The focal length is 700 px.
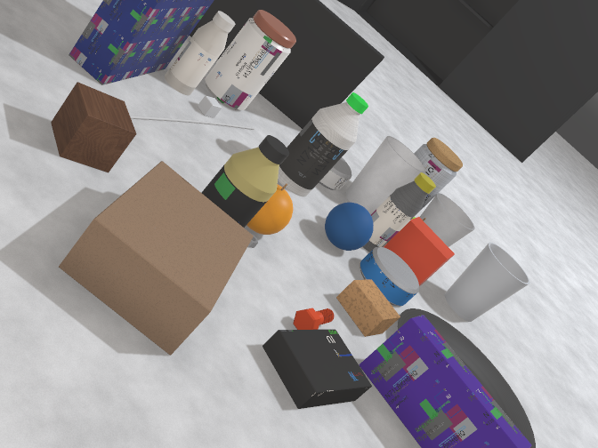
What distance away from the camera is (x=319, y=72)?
1.170m

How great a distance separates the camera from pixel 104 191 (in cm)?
69.1

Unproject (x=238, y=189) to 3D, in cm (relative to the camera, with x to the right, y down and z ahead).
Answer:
(-6.2, -3.5, 70.9)

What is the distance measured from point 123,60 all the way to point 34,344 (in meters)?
0.461

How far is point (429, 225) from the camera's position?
1.169 m

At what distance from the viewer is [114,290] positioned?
22.23 inches

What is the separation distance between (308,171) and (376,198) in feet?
0.583

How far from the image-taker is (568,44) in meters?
2.620

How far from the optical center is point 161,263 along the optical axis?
1.834 ft

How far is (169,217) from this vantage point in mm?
618

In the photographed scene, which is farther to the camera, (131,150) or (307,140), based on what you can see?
(307,140)

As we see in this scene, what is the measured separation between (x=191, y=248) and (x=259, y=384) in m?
0.140

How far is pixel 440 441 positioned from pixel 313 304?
7.96 inches

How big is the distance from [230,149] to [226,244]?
0.351 meters

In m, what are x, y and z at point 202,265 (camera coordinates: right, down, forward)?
(-0.083, 0.036, 0.598)

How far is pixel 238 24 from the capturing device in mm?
1169

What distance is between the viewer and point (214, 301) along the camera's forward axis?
57.1cm

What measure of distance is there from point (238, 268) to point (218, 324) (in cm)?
10.9

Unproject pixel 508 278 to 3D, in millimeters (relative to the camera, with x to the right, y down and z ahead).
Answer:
(310, 81, 1052)
